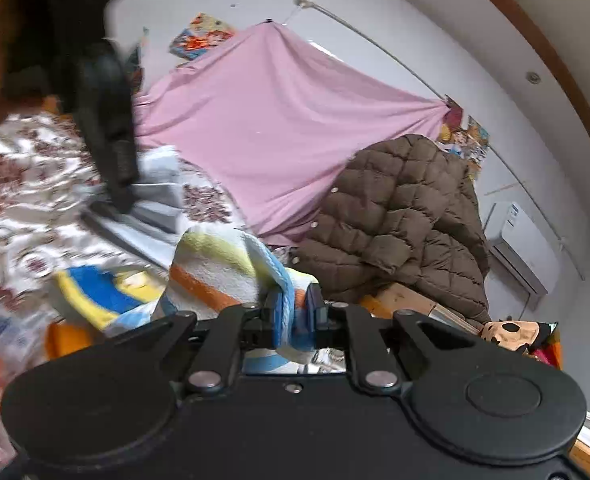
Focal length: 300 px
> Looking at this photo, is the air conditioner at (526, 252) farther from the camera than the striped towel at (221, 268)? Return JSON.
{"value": true}
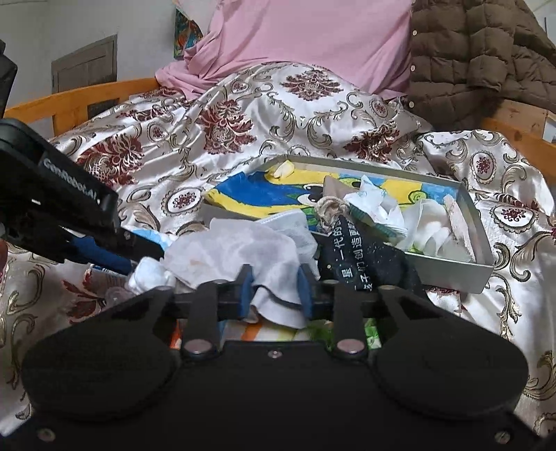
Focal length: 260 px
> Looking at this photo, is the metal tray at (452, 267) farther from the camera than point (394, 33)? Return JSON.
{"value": false}
